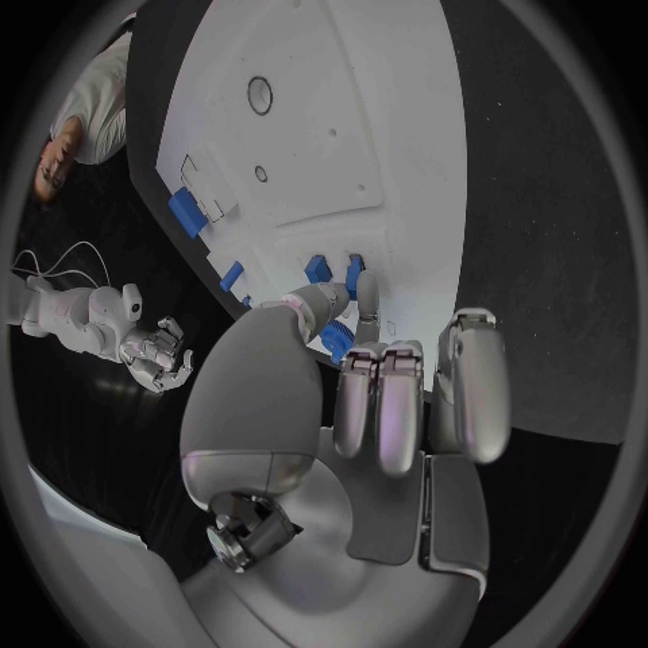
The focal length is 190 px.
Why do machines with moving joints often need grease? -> Grease reduces friction and wear between the parts that rub together.
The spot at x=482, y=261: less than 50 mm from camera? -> No
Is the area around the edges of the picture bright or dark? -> Mostly dark
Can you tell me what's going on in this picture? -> A metallic robot hand reaches toward small blue objects on a white surface, with a second robot arm and a person off to the left.
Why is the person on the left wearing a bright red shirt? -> The shirt isn't red; it's whitish.
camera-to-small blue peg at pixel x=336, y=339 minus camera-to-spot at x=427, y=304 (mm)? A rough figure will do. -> Around 104 mm deeper.
